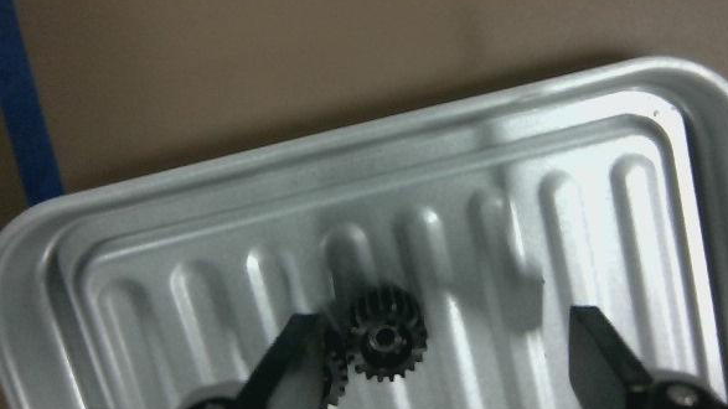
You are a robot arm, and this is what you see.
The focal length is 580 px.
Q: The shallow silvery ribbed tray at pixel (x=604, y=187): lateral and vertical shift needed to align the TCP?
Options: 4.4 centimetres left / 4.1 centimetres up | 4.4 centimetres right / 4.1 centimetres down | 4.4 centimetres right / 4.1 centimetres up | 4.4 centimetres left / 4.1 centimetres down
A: 4.4 centimetres right / 4.1 centimetres up
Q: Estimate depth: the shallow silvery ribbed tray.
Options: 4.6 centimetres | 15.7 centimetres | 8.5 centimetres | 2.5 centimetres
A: 15.7 centimetres
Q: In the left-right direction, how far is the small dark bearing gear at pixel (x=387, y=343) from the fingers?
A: 1.5 centimetres left.
